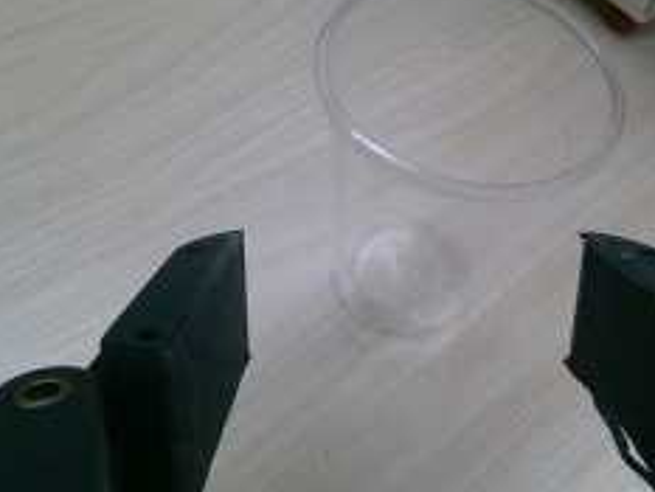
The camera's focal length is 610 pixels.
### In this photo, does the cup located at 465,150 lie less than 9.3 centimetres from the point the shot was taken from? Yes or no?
No.

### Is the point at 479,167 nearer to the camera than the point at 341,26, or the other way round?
point at 341,26

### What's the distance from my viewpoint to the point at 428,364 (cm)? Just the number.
19.6

